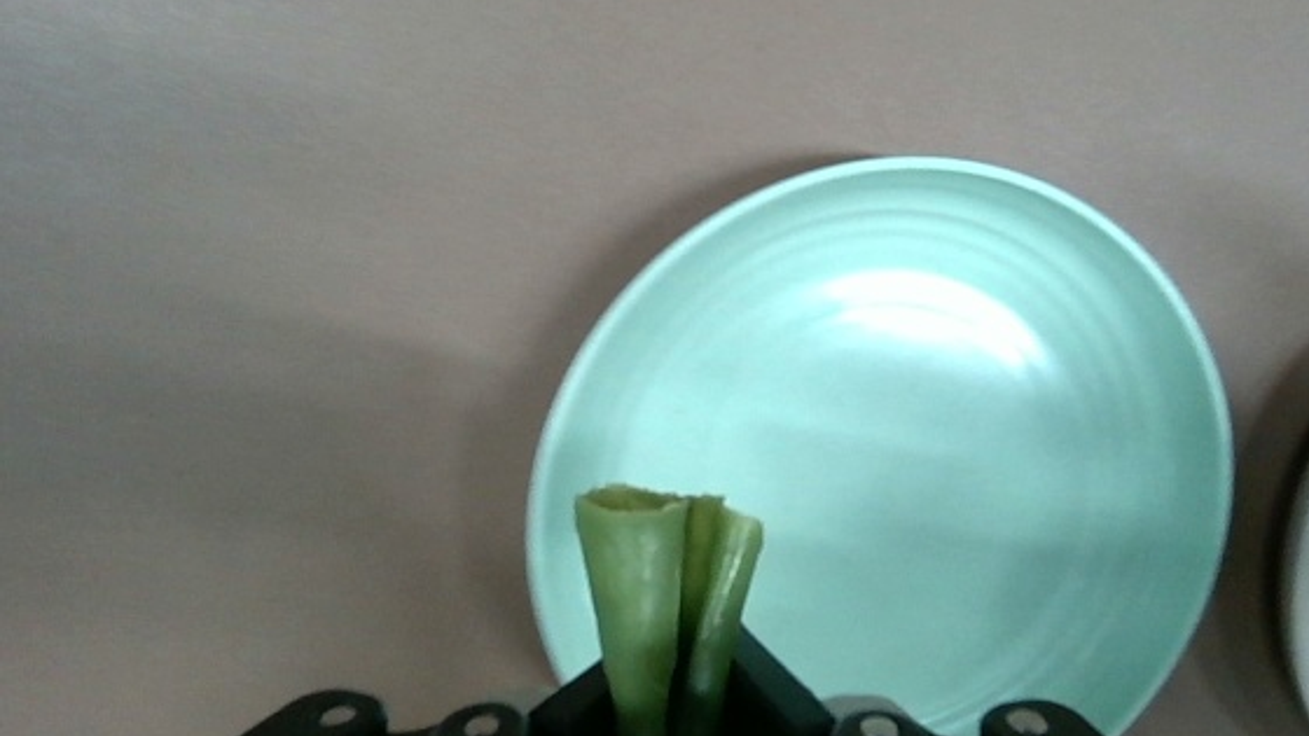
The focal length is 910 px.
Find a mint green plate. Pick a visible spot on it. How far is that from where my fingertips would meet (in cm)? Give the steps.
Where the fingertips would meet: at (698, 682), depth ≈ 16.4 cm
Mint green plate: at (922, 363), depth ≈ 25.8 cm
Ahead = object depth - fingertip depth = 25.8 - 16.4 = 9.4 cm
Right of the fingertips ≈ 5.8 cm
Down from the fingertips ≈ -5.5 cm
Total distance = √(ahead² + right² + down²) = √(9.4² + 5.8² + (-5.5)²) = 12.3 cm
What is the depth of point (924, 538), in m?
0.266
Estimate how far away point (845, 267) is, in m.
0.248
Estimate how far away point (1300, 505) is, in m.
0.275
